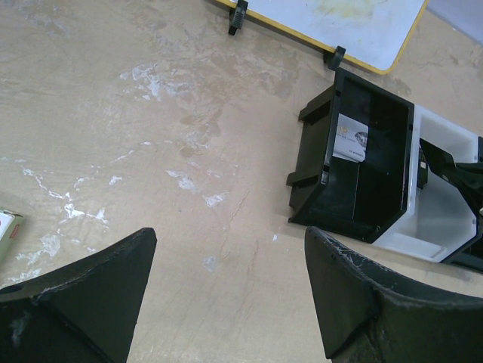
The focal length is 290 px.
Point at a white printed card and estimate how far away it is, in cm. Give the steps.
Location: (349, 138)
Edges: (348, 160), (354, 119)
Size in pixels = √((354 - 348)² + (160 - 119)²) = 41 px
Actual size ≈ 5.8 cm
Depth = focal length · actual size / size in pixels = 290 · 5.8 / 41 = 41.0 cm
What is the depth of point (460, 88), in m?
0.534
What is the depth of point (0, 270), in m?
0.256
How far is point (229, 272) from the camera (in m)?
0.329
